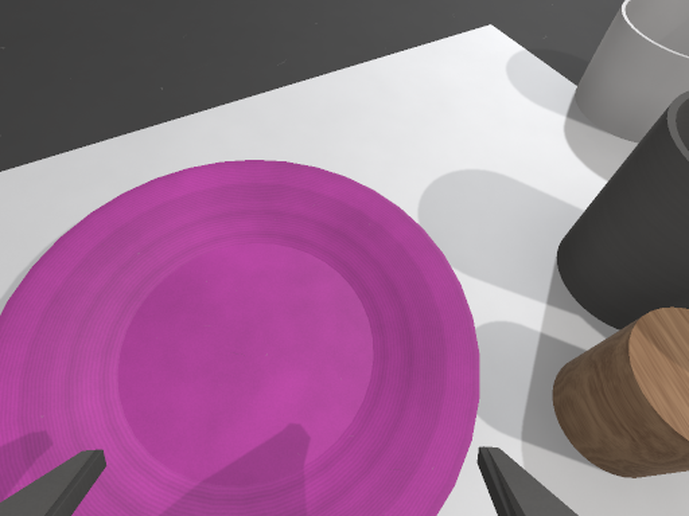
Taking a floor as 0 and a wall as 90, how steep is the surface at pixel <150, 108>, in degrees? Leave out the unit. 0
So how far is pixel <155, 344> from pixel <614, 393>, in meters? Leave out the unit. 0.19
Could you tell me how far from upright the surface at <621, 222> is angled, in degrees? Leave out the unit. 2
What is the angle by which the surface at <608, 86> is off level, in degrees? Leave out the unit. 87
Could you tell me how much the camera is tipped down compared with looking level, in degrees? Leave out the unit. 57
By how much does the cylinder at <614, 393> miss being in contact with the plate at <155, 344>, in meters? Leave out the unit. 0.04
